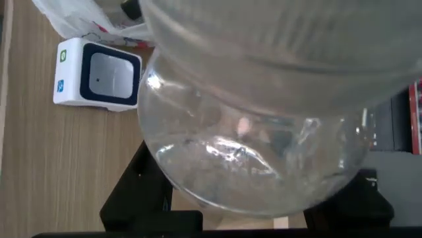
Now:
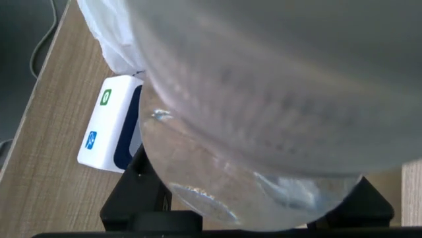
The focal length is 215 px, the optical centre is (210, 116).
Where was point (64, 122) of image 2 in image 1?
[36, 76]
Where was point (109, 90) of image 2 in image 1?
[65, 50]
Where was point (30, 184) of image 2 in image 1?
[24, 120]
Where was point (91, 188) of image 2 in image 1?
[69, 121]
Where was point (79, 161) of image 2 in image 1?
[55, 103]
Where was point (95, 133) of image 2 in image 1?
[62, 80]
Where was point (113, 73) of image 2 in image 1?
[63, 38]
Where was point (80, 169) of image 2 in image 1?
[57, 109]
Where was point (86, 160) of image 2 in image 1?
[60, 100]
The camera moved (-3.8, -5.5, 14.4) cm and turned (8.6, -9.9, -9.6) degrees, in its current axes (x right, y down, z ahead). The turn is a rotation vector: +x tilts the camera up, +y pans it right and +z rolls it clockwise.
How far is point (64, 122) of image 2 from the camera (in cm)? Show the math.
In image 1: (36, 76)
Lens distortion: small
Corrected for the turn = (36, 76) rotated by (-8.6, 9.9, 9.6) degrees = (98, 89)
Parallax in x = 98 - 64 = 34 px
Pixels from centre = 98 - 210 = -112 px
Depth = (focal length * move right - pixels from centre * move ahead) / parallax = (215 * (-3.8) - (-112) * 14.4) / 34 = (-817 - (-1612.8)) / 34 = 795.8 / 34 = 23.4 cm
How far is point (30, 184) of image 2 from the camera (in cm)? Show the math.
In image 1: (24, 120)
Lens distortion: too large to triangulate
Estimated depth ≈ 21.4 cm
